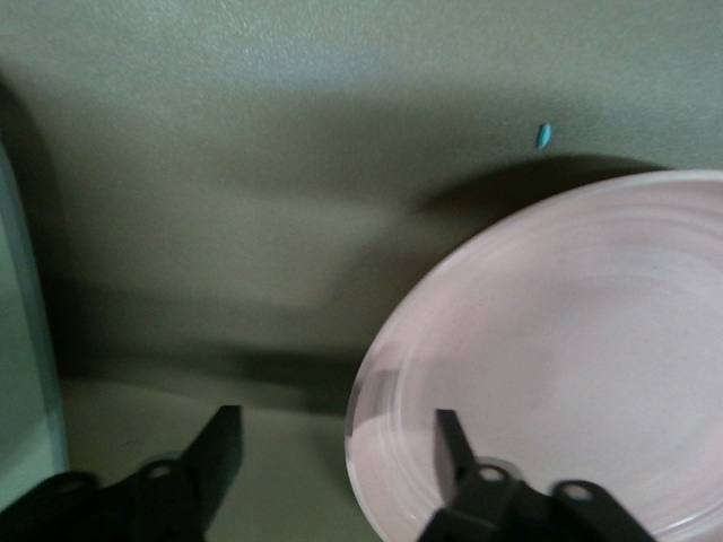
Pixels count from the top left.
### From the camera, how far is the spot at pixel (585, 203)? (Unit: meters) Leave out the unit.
0.14

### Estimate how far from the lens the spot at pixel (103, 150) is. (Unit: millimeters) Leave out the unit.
144

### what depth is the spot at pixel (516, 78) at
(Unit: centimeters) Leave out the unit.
13

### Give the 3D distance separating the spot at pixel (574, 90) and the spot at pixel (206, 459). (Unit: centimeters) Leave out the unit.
16

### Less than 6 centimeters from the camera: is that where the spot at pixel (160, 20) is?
No.

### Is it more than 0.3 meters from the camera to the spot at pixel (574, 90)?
No.

